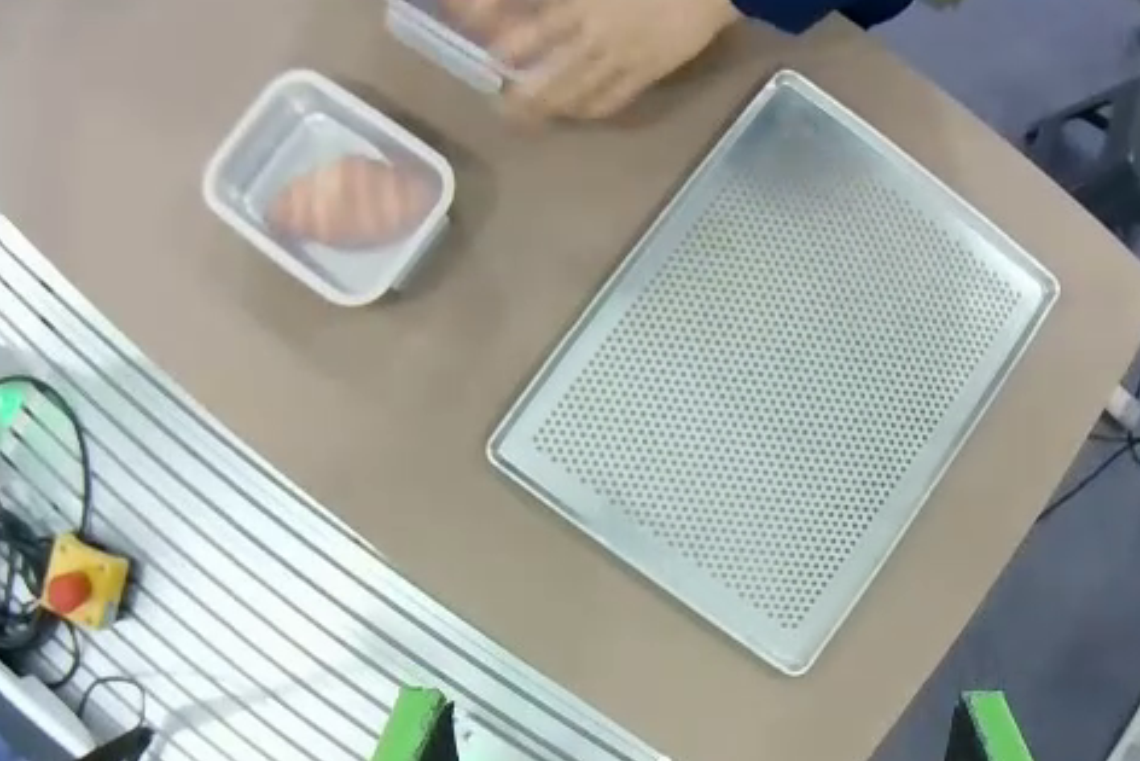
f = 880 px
* **breadth of the perforated metal tray at column 759, row 399:** 31 cm
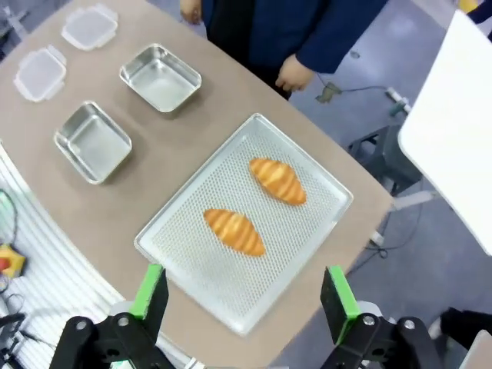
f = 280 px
* **breadth of the golden croissant at column 234, row 230:** 7 cm
